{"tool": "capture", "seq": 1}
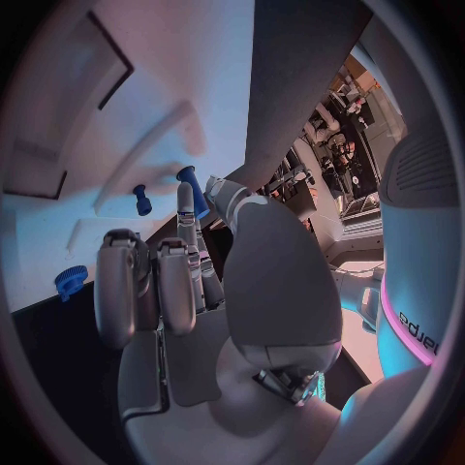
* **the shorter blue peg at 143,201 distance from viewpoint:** 10 cm
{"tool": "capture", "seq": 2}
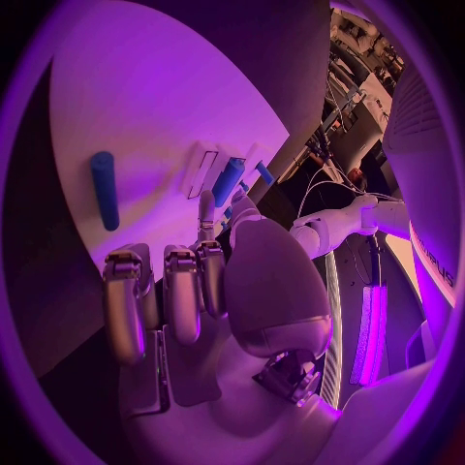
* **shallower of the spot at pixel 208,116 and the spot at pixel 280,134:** The spot at pixel 208,116
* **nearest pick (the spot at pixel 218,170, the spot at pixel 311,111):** The spot at pixel 218,170
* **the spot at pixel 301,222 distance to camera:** 35 cm
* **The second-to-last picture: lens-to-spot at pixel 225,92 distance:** 7 cm
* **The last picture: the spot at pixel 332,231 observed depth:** 31 cm
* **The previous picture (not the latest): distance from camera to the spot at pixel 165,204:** 16 cm
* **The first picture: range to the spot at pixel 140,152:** 7 cm
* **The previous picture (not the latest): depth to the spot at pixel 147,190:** 11 cm
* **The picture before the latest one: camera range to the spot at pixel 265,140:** 19 cm
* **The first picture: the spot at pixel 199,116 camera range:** 8 cm
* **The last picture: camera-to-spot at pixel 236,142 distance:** 15 cm
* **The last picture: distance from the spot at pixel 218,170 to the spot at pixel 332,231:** 36 cm
